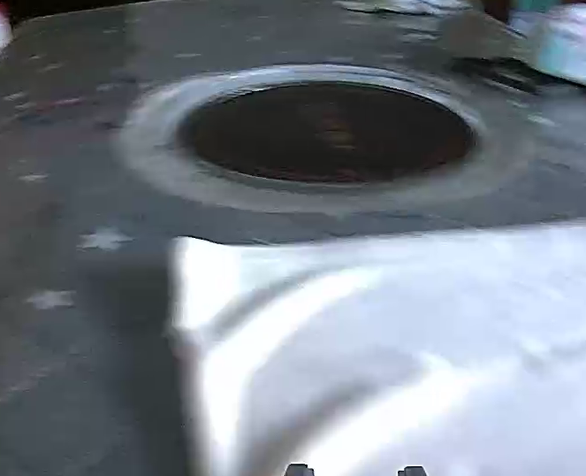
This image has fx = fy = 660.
Pixel <41, 337> lies at roughly 28.8 cm from the camera.
The depth of pixel <346, 195> is 41.1 cm.
The distance between the lens and pixel <314, 113> is 54.0 cm.
From the camera, pixel <33, 346> is more distant than pixel <210, 464> by 6.7 cm.
In this image, the depth of pixel <335, 327> is roughly 28.3 cm.
The Euclidean distance from pixel <335, 327> to pixel <346, 195> measures 14.4 cm.
The depth at pixel <469, 446> is 22.5 cm.
